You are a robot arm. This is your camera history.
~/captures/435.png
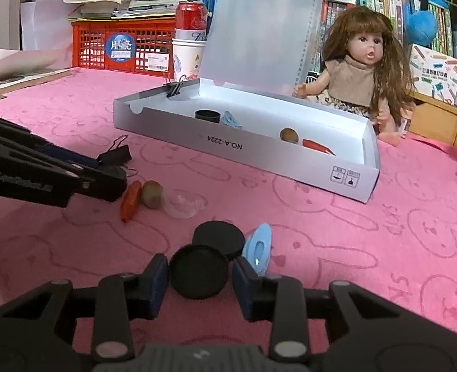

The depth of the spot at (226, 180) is 27 cm.
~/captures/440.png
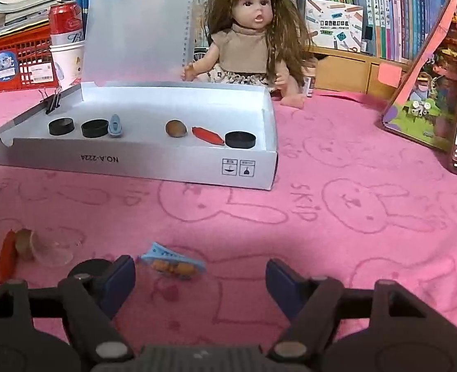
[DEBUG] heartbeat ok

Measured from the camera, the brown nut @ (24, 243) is 16 cm away.
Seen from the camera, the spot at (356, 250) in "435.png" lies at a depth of 21 cm.
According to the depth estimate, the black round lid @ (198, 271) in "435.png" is 15 cm from the camera.
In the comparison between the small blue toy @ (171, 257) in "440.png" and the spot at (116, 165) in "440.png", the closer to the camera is the small blue toy @ (171, 257) in "440.png".
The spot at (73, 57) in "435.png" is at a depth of 77 cm.
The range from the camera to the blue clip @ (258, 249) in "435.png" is 19 cm.
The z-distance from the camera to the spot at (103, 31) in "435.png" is 70 cm.
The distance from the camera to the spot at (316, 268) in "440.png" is 19 cm.
